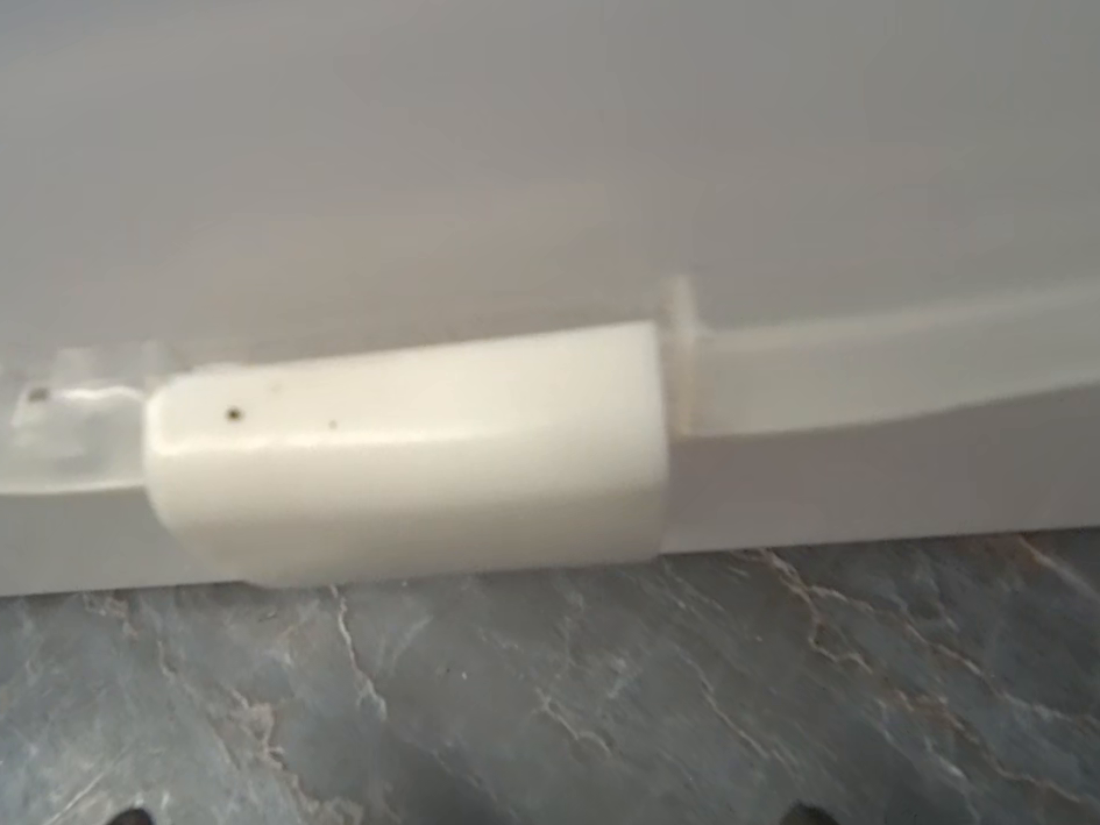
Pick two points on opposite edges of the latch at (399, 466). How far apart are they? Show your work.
Actual size ≈ 4.7 cm
Edge pixels: (148, 494), (667, 437)
Size in the image = √((667 - 148)² + (494 - 437)²) = 522 px
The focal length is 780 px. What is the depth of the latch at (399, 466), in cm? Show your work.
Depth = focal length × actual size / size in the image = 780 × 4.7 / 522 = 7.0 cm
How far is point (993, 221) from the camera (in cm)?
6.5
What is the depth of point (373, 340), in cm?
7.3
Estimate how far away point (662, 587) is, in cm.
14.0
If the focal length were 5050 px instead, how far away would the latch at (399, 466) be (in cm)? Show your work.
Depth = focal length × actual size / size in the image = 5050 × 4.7 / 522 = 45.5 cm
